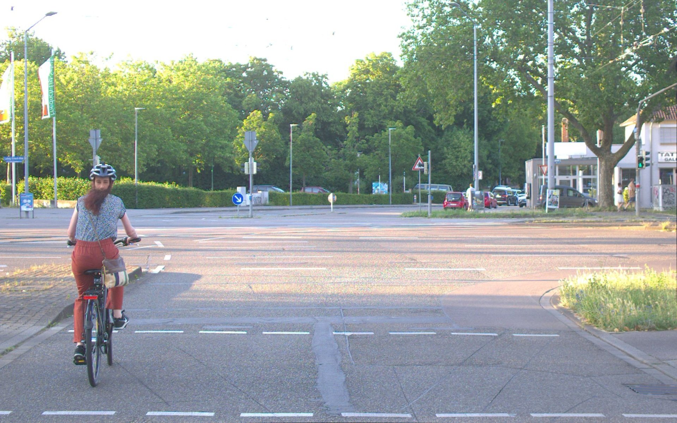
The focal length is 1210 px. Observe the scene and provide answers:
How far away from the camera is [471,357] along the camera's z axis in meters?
11.5

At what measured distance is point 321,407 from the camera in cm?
889

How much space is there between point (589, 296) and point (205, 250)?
42.5 ft

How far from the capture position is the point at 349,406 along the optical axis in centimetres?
900

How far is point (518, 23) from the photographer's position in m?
61.1

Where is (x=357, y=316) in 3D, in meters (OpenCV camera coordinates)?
(0.26, 1.32, 14.73)

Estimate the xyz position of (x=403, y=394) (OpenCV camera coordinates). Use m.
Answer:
(0.53, 1.47, 9.53)

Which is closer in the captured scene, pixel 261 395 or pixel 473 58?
pixel 261 395

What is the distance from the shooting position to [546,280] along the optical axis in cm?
2028

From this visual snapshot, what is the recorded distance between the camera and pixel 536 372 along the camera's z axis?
35.2 ft

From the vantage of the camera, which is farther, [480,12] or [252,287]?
[480,12]

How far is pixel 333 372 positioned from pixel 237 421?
2.23 metres

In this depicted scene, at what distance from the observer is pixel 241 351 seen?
11.7 m

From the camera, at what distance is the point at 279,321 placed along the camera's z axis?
46.1 feet

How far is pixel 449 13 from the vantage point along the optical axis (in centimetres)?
6377

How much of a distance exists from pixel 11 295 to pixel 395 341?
5704 mm

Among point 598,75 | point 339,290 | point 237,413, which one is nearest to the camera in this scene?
point 237,413

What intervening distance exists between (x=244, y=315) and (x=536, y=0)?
50988mm

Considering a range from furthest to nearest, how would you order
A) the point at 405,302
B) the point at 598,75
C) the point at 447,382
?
the point at 598,75, the point at 405,302, the point at 447,382

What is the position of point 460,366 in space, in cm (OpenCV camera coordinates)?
(114, 145, 1108)

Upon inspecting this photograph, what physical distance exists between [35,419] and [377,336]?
17.1ft

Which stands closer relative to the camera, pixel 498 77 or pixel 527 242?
pixel 527 242

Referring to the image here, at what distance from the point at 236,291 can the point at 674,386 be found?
8.79m
